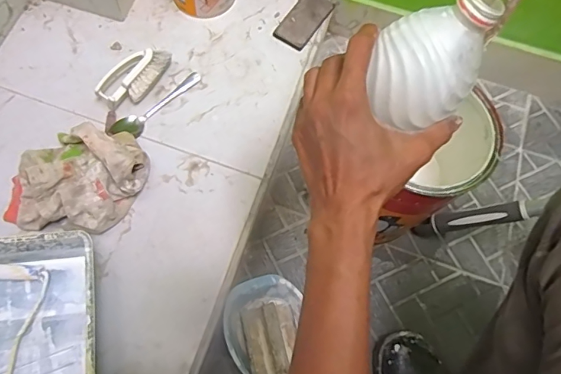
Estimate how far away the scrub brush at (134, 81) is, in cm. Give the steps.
Edges: (111, 106), (166, 51)
True span across the line of sight: about 12.3 cm
Apparent span = sqrt((166 - 111)^2 + (106 - 51)^2) = 78 px
Focal length: about 450 px
Depth = focal length * true span / apparent span = 450 * 12.3 / 78 = 71.0 cm
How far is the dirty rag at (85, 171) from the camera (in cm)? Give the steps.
Edges: (11, 178), (148, 177)
True span across the line of sight: about 19.1 cm
Apparent span = sqrt((148 - 11)^2 + (178 - 177)^2) = 137 px
Depth = focal length * true span / apparent span = 450 * 19.1 / 137 = 62.7 cm
